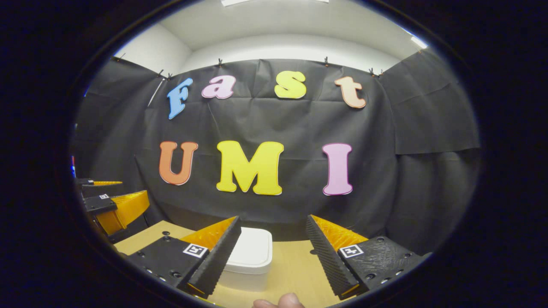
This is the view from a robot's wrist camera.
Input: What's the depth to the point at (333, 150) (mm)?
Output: 641
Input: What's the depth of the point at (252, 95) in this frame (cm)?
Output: 73.9
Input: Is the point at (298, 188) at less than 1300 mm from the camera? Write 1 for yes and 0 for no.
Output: 1
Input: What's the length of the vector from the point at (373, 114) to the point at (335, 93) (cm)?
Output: 27.9
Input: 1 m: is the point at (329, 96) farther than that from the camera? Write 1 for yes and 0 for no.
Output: 0
